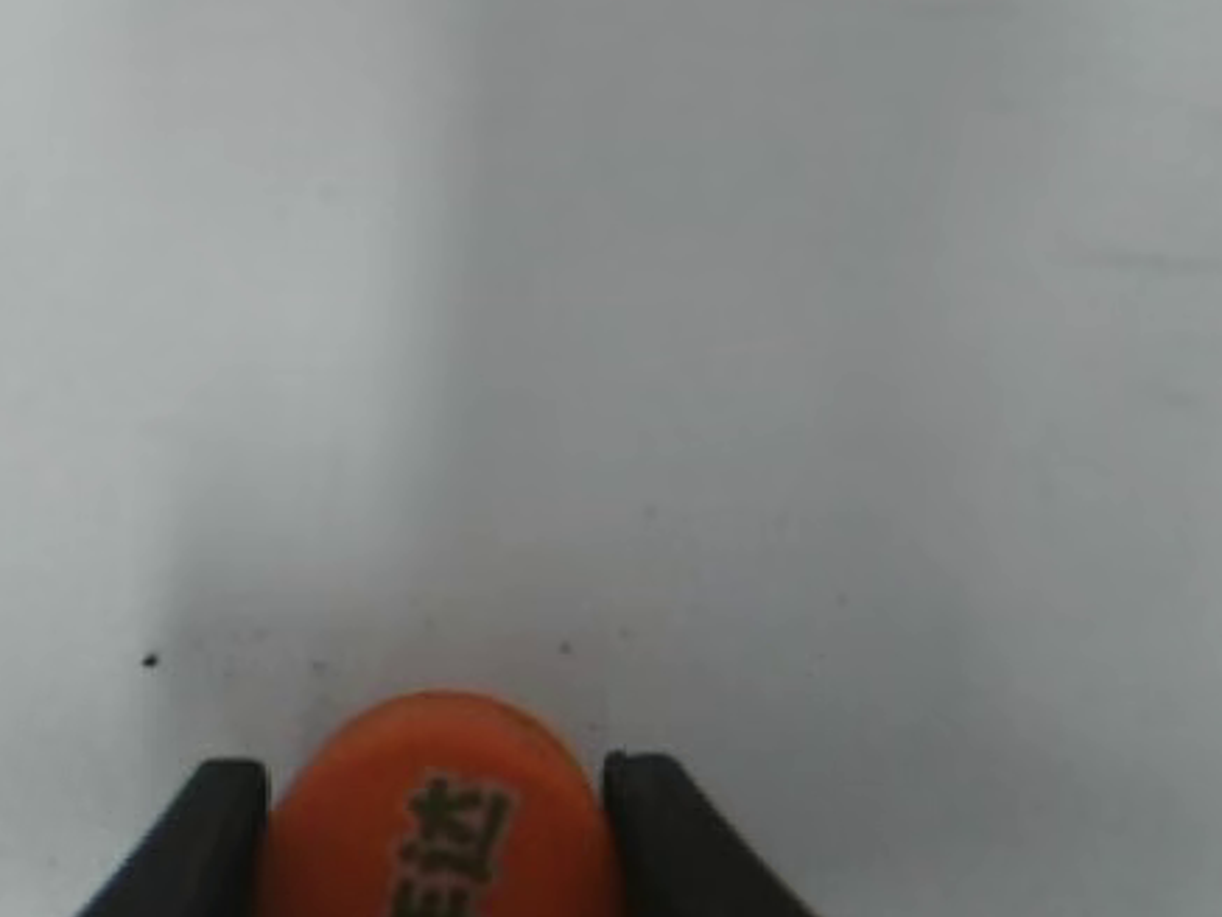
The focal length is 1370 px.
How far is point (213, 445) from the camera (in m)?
0.12
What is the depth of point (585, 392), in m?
0.12
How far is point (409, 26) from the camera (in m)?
0.11
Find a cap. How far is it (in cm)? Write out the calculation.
Location: (440, 898)
Edges: (258, 901), (619, 901)
Size in pixels = 619 − 258 = 361 px
Real size ≈ 2.6 cm
Depth = focal length × real size / size in pixels = 1370 × 2.6 / 361 = 9.9 cm
